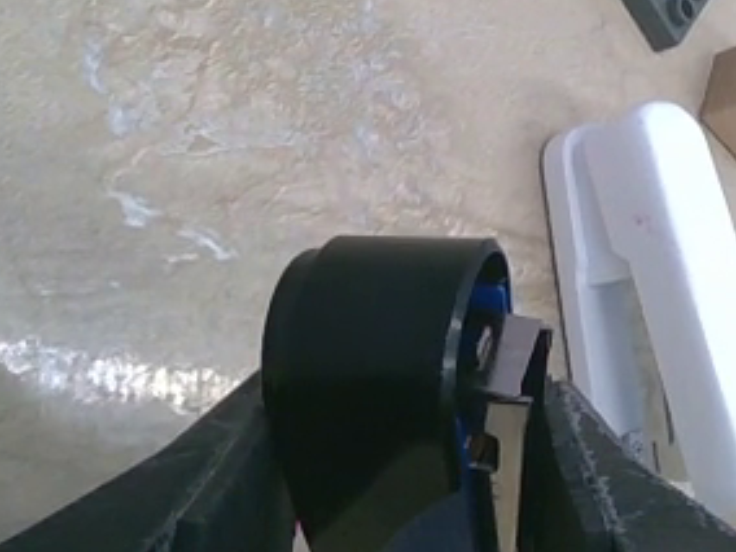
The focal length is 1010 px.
measured distance point column 529, row 426 to point column 615, row 94 (centimeters) ... 18.7
3D dist point column 224, row 45 to point column 358, row 143 (centimeters) ... 3.9
point column 529, row 426 depth from viewpoint (centimeters) ... 13.4
viewer distance to point column 615, row 94 (centimeters) ... 29.7
distance between point column 364, row 465 and point column 314, row 231 (centimeters) ... 10.3
nearer to lens (point column 364, row 465 / point column 314, row 231) ... point column 364, row 465
distance camera to point column 358, row 143 (centimeters) ... 23.7
distance camera to point column 356, row 428 (centimeters) ... 12.6
